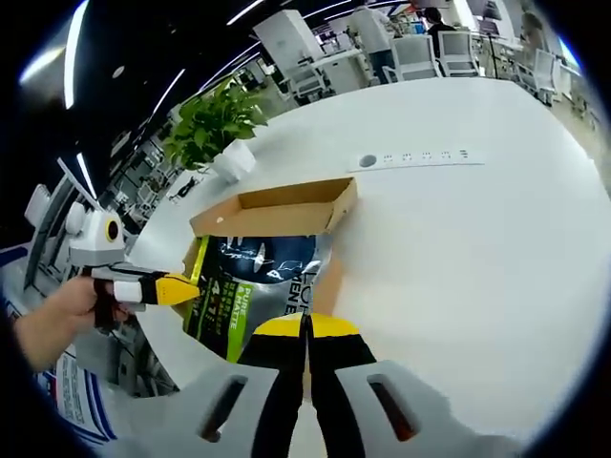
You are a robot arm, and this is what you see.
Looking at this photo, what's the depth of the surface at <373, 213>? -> 32.2 cm
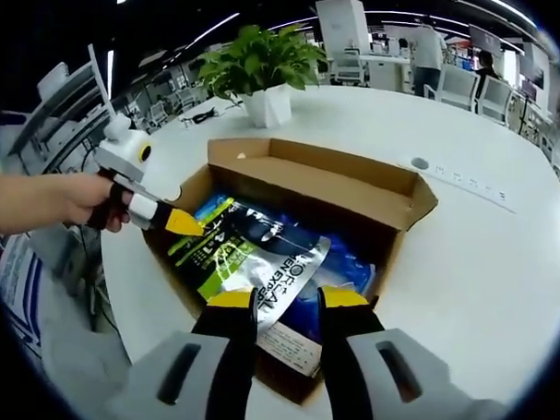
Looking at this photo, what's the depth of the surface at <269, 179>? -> 24.2 cm
